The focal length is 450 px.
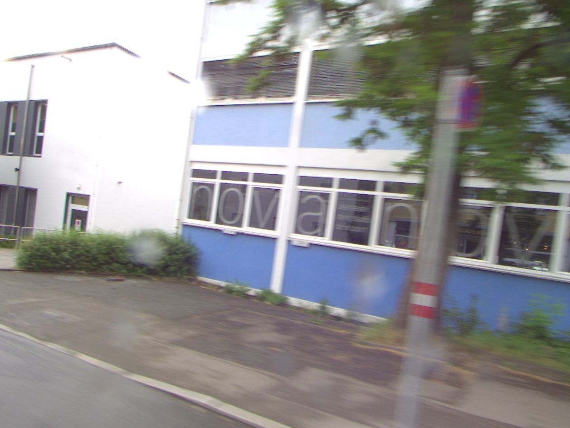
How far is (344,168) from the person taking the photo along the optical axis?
12.2 meters

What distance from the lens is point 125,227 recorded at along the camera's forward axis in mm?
20639

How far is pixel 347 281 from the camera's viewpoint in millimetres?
11818

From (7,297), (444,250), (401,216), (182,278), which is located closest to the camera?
(444,250)

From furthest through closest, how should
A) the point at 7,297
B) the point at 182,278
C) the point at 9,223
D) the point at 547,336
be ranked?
the point at 9,223, the point at 182,278, the point at 547,336, the point at 7,297

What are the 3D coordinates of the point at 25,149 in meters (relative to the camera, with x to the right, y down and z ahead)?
(-12.83, -3.04, 22.39)

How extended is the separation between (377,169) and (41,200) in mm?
16997

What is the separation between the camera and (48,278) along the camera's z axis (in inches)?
388

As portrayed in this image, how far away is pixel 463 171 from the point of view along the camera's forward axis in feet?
19.0

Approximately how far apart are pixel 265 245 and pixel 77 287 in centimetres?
556

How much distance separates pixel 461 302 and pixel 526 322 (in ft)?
6.05

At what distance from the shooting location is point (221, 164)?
1438 centimetres

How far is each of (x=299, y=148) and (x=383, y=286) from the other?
14.6 ft

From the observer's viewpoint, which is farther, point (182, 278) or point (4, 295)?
point (182, 278)

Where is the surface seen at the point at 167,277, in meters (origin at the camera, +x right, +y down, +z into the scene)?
(-3.55, 1.85, 13.37)

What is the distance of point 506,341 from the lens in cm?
783

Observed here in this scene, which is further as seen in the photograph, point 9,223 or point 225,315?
point 9,223

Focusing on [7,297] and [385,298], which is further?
[385,298]

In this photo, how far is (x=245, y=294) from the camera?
491 inches

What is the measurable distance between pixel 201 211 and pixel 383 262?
675cm

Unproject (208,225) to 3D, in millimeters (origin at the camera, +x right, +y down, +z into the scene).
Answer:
(-2464, 377, 14467)

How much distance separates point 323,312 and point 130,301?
16.3 feet

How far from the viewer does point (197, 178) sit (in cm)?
1541
